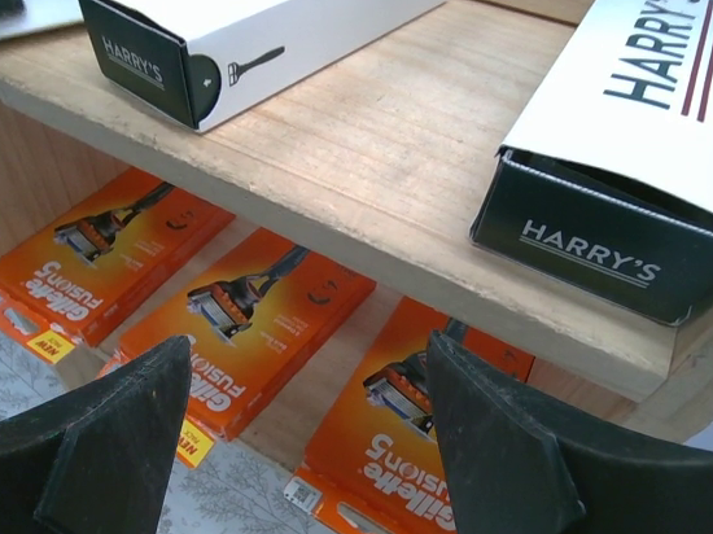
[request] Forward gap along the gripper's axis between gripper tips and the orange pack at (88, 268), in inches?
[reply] Estimated 6.7 inches.
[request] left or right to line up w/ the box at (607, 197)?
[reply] The answer is right.
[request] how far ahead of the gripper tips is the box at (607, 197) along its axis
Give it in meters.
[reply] Around 0.007 meters to go.
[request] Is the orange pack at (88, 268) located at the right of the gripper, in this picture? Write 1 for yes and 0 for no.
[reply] 0
